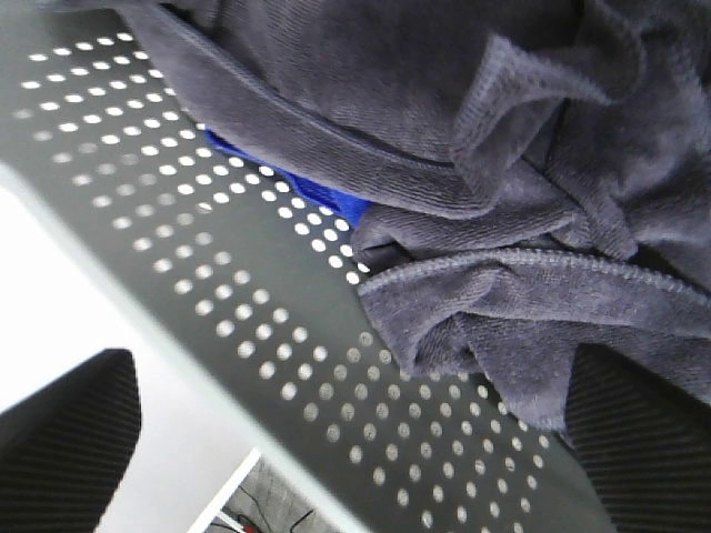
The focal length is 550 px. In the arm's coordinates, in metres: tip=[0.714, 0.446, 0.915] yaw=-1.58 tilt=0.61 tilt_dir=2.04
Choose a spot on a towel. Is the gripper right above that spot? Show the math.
Towel: at (523, 168)
Where the gripper would land: (495, 203)
Gap right in the image ~ 0.001 m
Gap up in the image ~ 0.002 m
Image right, in the arm's axes = (cos(yaw), sin(yaw)) = (cos(-1.58), sin(-1.58)) = (-0.009, -1.000)
Image up, in the arm's axes = (-sin(yaw), cos(yaw)) = (1.000, -0.009)
Move = gap right * image right + gap up * image up = 0.001 * (-0.009, -1.000) + 0.002 * (1.000, -0.009) = (0.002, -0.001) m
Target = tip + move = (0.714, 0.446) + (0.002, -0.001) = (0.716, 0.445) m
Distance to move = sqrt(0.002**2 + (-0.001)**2) = 0.002 m
Lined up (within 0.02 m)? 0.002 < 0.02, so yes
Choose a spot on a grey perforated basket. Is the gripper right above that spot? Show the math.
Grey perforated basket: at (223, 289)
Where the gripper would land: (495, 203)
Gap right in the image ~ -0.077 m
Gap up in the image ~ -0.035 m
Image right, in the arm's axes = (cos(yaw), sin(yaw)) = (cos(-1.58), sin(-1.58)) = (-0.009, -1.000)
Image up, in the arm's axes = (-sin(yaw), cos(yaw)) = (1.000, -0.009)
Move = gap right * image right + gap up * image up = -0.077 * (-0.009, -1.000) + (-0.035) * (1.000, -0.009) = (-0.034, 0.077) m
Target = tip + move = (0.714, 0.446) + (-0.034, 0.077) = (0.680, 0.523) m
Distance to move = sqrt((-0.034)**2 + 0.077**2) = 0.084 m
Lined up (within 0.02 m)? 0.084 >= 0.02, so no
